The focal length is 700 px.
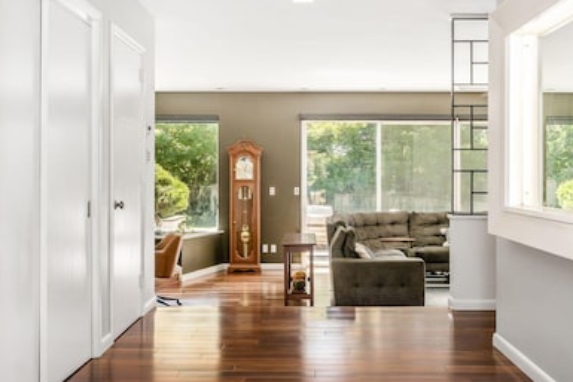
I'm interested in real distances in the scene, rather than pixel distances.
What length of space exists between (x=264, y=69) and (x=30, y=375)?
5.56 meters

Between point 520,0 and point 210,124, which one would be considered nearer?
point 520,0

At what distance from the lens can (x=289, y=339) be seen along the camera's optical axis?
4565 mm

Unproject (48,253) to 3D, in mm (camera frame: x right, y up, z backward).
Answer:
(-1154, -304, -3415)

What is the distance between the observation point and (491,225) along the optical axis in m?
4.12

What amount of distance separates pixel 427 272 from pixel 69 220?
6.19m

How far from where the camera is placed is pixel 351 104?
1034 cm

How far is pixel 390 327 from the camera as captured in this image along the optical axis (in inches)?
192

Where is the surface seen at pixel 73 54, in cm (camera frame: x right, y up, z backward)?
(-114, 74, -381)

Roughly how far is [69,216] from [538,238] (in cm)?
239

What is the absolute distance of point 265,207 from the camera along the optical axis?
33.9ft

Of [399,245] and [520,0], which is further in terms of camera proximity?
[399,245]

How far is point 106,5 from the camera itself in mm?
4301

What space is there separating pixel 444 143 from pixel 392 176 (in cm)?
91

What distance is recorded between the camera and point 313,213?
10.4 metres

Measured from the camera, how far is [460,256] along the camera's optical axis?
541 cm

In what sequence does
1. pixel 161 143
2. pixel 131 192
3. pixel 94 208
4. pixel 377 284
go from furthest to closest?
pixel 161 143
pixel 377 284
pixel 131 192
pixel 94 208

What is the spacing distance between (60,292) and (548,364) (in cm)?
248

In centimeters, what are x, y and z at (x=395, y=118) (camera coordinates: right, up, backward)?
(161, 108, -1032)

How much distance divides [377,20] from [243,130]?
4891 millimetres

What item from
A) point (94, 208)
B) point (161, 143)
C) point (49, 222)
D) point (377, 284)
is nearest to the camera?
point (49, 222)

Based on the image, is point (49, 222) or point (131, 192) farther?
point (131, 192)

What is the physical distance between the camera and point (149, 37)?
5427mm
